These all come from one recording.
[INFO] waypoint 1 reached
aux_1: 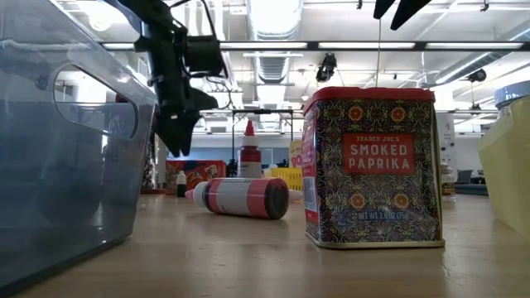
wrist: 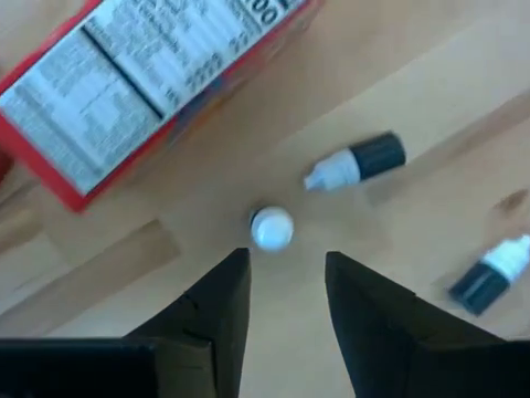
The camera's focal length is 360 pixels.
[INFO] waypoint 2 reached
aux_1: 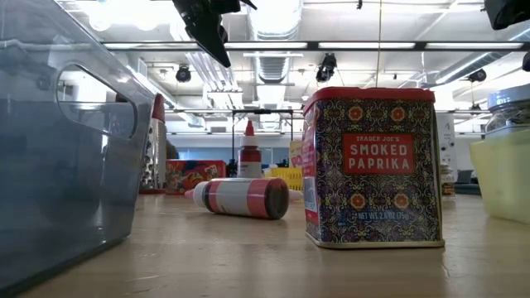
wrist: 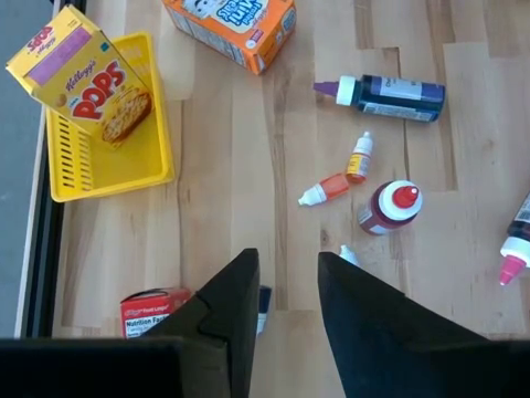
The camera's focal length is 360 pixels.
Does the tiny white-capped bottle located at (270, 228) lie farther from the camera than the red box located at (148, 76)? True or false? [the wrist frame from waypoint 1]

True.

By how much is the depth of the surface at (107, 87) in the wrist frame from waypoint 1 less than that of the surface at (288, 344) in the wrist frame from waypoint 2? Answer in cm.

23.0 cm.

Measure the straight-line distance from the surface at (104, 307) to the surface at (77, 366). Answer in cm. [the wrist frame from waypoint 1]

~16.6 cm.

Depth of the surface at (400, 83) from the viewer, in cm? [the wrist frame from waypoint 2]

~33.5 cm.

